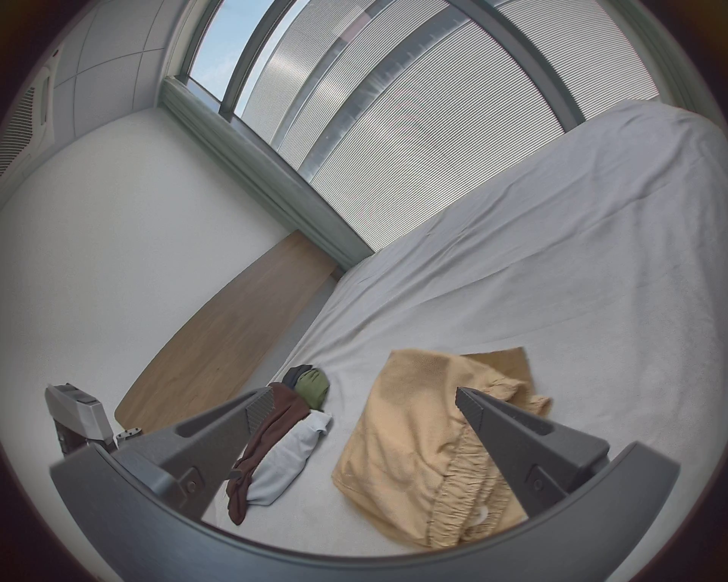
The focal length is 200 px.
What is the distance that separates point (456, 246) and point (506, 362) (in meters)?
0.403

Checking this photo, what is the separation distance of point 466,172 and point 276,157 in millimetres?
1206

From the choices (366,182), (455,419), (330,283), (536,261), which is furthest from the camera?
(330,283)

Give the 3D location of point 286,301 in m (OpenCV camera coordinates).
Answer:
(-0.436, 0.058, 1.073)

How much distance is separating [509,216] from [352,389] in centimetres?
55.7

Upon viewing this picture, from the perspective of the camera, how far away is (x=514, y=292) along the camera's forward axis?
0.847ft

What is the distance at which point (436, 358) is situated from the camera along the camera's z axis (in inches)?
8.86

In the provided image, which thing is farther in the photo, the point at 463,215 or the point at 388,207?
the point at 388,207

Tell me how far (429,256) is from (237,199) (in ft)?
4.453

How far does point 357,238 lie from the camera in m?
1.265

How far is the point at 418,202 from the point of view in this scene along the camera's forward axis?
1.044 metres

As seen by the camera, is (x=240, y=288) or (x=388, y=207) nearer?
(x=240, y=288)

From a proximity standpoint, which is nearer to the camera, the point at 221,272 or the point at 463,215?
the point at 463,215

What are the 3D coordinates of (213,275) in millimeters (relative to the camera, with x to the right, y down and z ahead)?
(-831, -88, 929)

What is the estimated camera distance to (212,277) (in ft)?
3.023

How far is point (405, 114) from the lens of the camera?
771mm

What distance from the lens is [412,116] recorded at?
2.510ft

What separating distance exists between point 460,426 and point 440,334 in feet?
0.632

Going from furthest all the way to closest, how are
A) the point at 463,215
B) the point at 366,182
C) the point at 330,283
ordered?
the point at 330,283 → the point at 366,182 → the point at 463,215

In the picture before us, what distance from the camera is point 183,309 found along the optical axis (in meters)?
0.768

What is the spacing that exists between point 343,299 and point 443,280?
22.87 inches

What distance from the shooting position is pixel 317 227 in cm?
122.4

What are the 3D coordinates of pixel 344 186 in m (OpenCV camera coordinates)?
(-0.116, -0.661, 1.149)
